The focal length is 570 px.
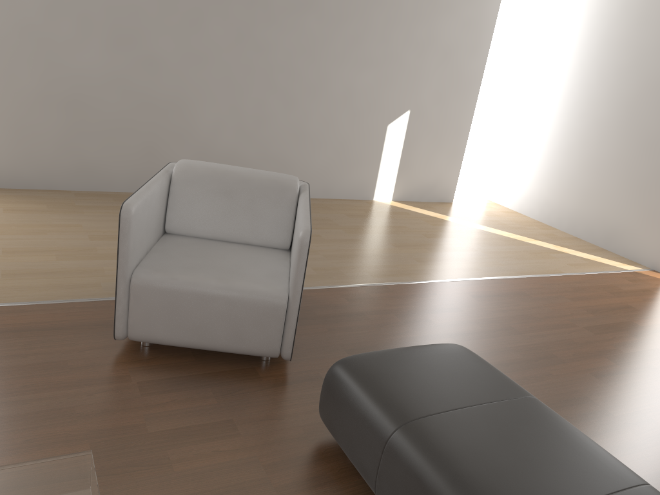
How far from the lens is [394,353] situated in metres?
2.11

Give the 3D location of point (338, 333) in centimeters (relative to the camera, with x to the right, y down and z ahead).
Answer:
(4, 44, 293)

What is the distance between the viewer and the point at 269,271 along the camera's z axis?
8.42 feet

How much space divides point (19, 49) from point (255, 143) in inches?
74.8

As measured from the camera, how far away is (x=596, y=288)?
4.32 metres

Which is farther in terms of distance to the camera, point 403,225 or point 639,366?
point 403,225

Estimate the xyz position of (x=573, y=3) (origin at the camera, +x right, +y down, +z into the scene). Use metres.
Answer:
(2.46, -2.46, 5.77)

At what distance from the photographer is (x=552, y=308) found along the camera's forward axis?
3.77m

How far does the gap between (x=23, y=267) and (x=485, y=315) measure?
8.64ft

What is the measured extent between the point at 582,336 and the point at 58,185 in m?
3.88

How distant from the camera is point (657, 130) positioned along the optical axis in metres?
5.05

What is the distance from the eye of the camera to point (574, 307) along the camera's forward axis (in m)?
3.85

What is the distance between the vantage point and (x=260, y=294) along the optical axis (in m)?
2.36

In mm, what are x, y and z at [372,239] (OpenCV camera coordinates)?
(342, -64, 4565)

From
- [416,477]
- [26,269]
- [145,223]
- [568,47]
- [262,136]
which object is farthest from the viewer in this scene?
[568,47]

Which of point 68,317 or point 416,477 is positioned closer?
point 416,477

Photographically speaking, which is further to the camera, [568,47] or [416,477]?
[568,47]

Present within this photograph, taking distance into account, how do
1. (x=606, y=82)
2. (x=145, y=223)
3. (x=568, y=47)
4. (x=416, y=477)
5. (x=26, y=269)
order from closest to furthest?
(x=416, y=477), (x=145, y=223), (x=26, y=269), (x=606, y=82), (x=568, y=47)

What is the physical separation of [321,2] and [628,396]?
150 inches

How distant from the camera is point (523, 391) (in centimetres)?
201

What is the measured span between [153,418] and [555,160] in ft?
17.0

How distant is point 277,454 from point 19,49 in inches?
138

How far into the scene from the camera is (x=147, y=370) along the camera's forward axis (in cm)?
234
